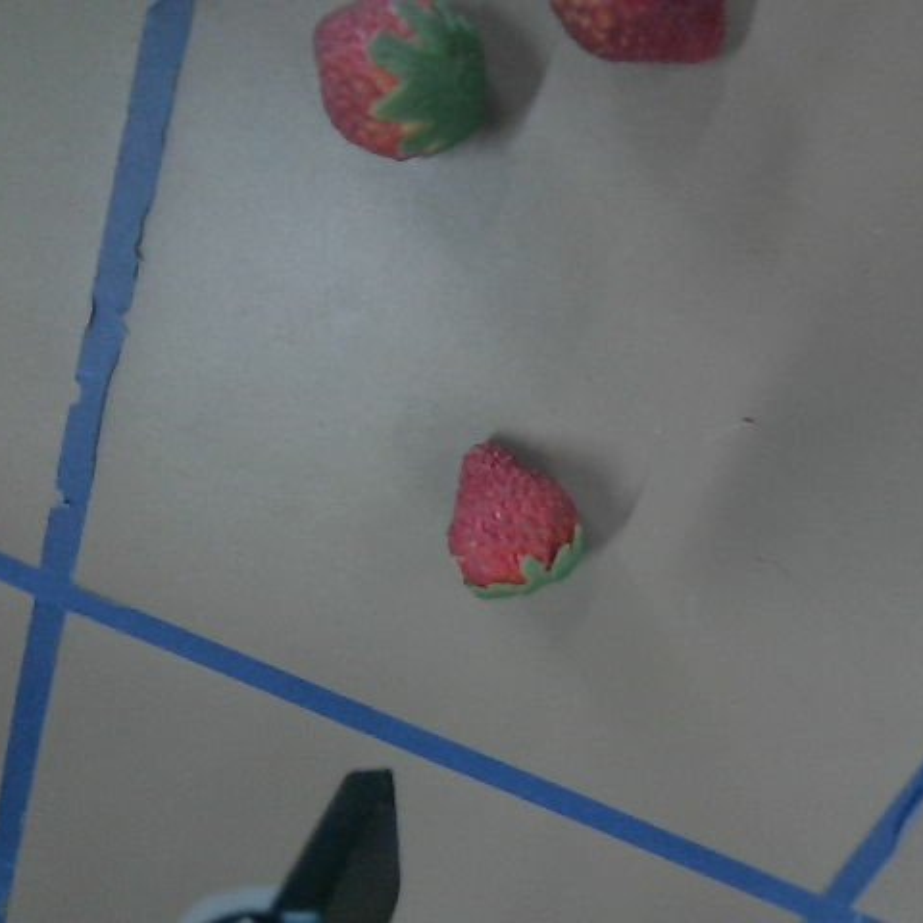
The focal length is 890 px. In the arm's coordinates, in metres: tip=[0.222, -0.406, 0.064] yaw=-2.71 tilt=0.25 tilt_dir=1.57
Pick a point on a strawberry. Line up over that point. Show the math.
Strawberry: pixel (402, 62)
Where the gripper would land: (675, 594)
Offset right in the picture ~ -0.049 m
Offset up in the picture ~ 0.124 m
Picture right, in the arm's axes = (cos(yaw), sin(yaw)) = (cos(-2.71), sin(-2.71)) = (-0.908, -0.418)
Picture up, in the arm's axes = (-sin(yaw), cos(yaw)) = (0.418, -0.908)
Move = offset right * picture right + offset up * picture up = -0.049 * (-0.908, -0.418) + 0.124 * (0.418, -0.908) = (0.096, -0.092) m
New position = tip + move = (0.222, -0.406) + (0.096, -0.092) = (0.318, -0.498) m
Length of the move = sqrt(0.096**2 + (-0.092)**2) = 0.133 m
Lined up already (within 0.02 m)? 0.133 >= 0.02, so no
